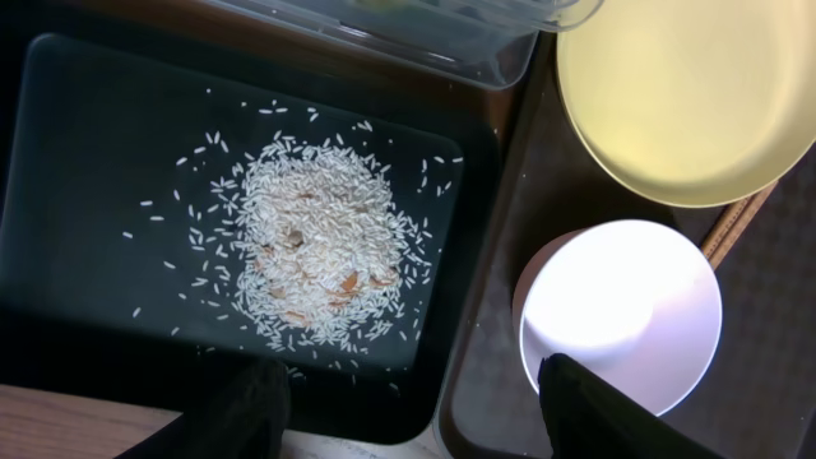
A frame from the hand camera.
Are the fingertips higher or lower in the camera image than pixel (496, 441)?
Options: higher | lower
higher
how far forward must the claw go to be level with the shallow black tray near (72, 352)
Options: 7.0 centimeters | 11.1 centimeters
11.1 centimeters
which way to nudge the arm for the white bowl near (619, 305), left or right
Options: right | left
right
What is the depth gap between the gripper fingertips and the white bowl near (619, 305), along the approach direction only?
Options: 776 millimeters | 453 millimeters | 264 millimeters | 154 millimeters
154 millimeters
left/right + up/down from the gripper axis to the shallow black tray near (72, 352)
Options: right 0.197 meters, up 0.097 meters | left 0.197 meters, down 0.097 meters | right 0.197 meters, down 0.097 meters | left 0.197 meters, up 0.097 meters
left 0.197 meters, down 0.097 meters
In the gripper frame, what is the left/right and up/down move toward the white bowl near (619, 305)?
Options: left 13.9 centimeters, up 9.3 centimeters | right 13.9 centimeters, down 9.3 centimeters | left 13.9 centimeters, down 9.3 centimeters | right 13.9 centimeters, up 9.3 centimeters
right 13.9 centimeters, down 9.3 centimeters
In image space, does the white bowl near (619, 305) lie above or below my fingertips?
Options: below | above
above
